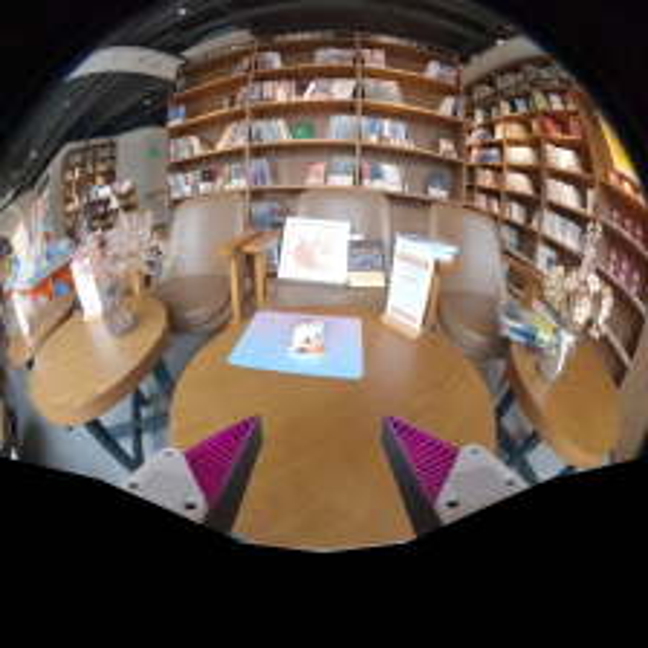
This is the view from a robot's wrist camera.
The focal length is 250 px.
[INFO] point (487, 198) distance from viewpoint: 2.544 m
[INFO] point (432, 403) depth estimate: 0.396 m
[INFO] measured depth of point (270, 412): 0.378 m
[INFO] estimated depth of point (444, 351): 0.524 m
